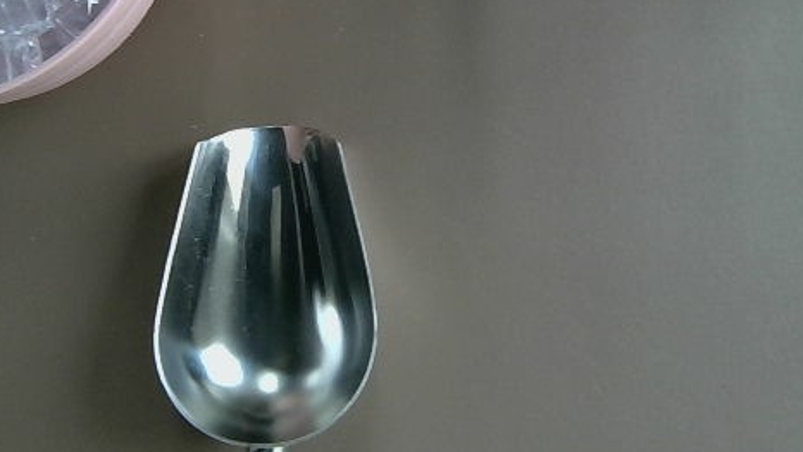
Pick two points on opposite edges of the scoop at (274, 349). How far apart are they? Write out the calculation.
True span: about 9.4 cm
Endpoints: (155, 349), (374, 349)
Span in pixels = 374 - 155 = 219 px
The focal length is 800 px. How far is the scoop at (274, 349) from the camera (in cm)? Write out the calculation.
Depth = focal length * true span / span in pixels = 800 * 9.4 / 219 = 34.3 cm
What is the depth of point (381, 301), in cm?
37.9
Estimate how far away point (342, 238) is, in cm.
35.5
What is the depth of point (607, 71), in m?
0.381
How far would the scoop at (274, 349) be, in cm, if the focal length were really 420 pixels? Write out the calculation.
Depth = focal length * true span / span in pixels = 420 * 9.4 / 219 = 18.0 cm
